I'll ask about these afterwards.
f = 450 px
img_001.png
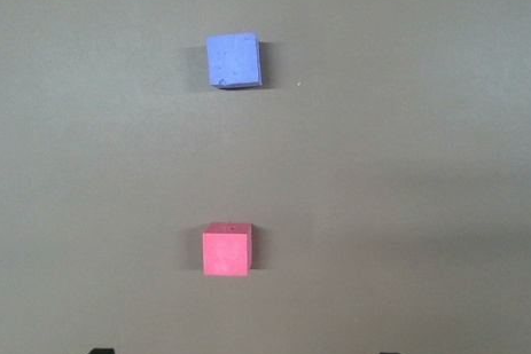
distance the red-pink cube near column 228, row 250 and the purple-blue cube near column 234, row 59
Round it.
24 cm
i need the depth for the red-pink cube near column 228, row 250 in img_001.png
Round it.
59 cm
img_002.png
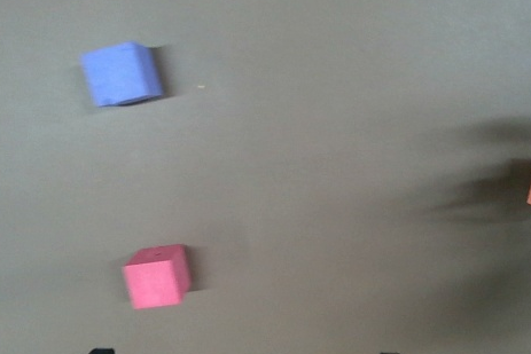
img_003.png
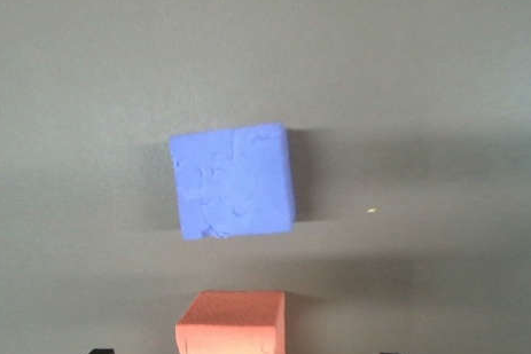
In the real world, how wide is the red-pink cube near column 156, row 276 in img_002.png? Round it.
9 cm
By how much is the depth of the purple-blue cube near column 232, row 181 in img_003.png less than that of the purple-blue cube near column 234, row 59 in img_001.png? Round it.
31 cm
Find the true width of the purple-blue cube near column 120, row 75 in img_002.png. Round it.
8 cm
